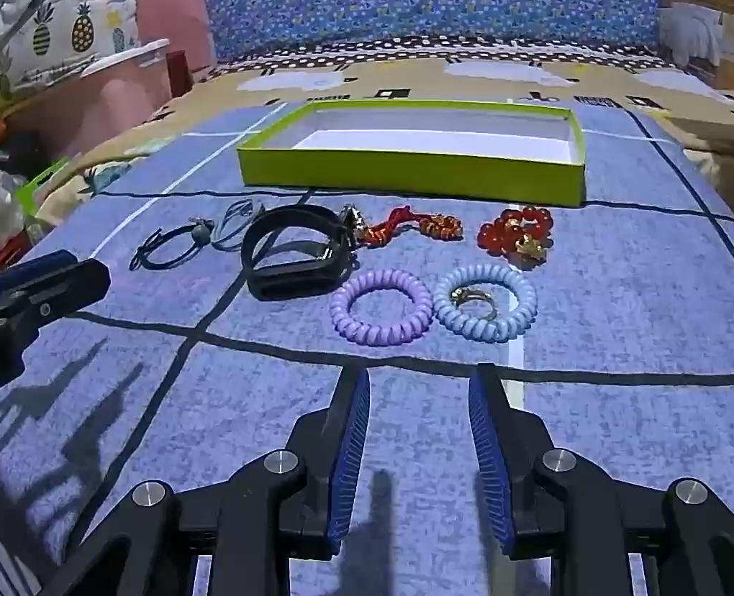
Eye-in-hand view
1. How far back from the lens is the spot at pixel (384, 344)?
20.3 centimetres
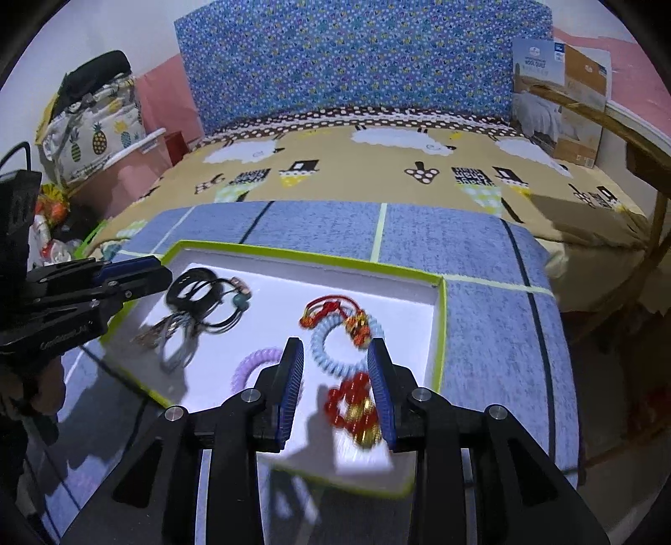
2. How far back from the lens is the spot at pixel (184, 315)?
20.5 centimetres
